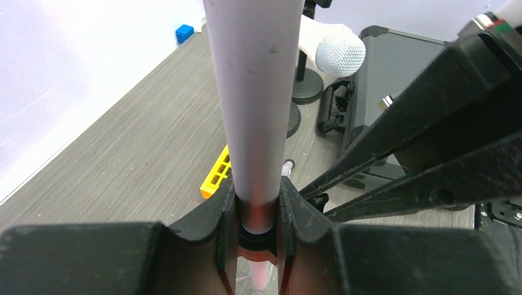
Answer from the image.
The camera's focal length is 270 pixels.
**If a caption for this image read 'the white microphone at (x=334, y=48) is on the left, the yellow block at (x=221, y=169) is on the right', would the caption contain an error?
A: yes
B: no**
A

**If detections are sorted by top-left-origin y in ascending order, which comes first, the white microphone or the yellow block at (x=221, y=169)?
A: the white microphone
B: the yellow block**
A

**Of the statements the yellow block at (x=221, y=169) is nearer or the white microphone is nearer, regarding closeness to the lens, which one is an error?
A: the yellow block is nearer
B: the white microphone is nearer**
A

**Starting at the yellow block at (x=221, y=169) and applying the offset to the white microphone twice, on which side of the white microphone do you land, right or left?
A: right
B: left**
A

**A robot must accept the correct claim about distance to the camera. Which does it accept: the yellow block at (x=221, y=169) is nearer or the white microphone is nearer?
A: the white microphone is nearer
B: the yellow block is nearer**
A

